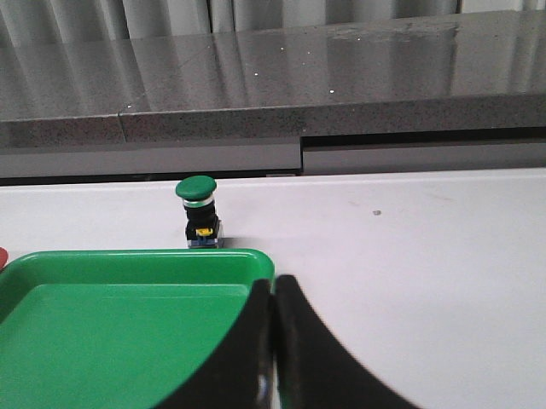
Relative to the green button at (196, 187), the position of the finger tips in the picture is lower.
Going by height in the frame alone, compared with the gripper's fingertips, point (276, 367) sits lower.
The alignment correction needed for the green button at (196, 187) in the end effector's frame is 7.3 cm to the left and 5.9 cm down.
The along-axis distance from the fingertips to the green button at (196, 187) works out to 26.7 cm.
